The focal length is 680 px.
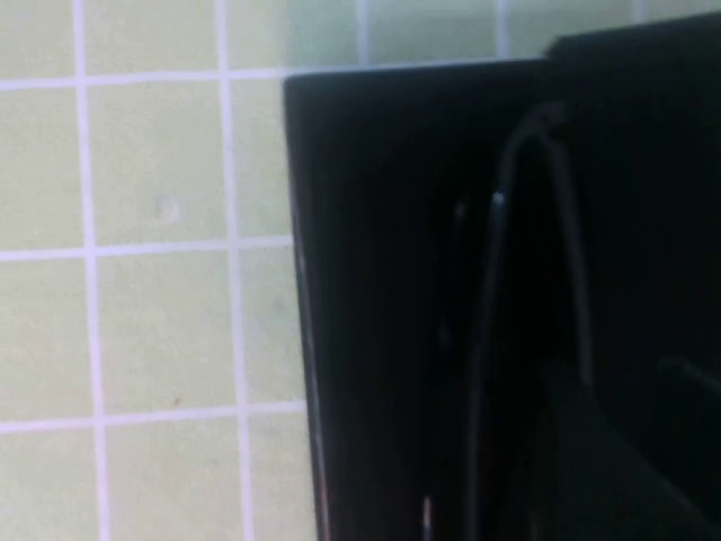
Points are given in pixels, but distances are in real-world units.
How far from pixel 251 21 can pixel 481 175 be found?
0.266ft

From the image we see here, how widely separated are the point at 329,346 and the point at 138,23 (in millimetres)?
106

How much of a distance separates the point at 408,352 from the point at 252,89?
0.086 meters

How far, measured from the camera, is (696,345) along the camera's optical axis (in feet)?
0.535

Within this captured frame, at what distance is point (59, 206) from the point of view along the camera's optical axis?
0.188m

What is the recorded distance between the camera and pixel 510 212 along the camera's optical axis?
0.160m

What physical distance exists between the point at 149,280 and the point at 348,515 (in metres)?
0.083

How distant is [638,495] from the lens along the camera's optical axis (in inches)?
2.98

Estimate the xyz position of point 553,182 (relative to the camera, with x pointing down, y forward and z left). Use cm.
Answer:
(-2.4, 16.1, -4.6)

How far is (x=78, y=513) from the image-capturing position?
18.8cm

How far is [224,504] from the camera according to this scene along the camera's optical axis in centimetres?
19.0

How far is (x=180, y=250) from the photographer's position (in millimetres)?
189

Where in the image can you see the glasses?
(495, 282)

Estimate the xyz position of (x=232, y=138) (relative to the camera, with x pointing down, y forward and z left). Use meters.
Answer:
(-0.041, 0.190, 0.035)

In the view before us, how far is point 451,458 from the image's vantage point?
163 mm
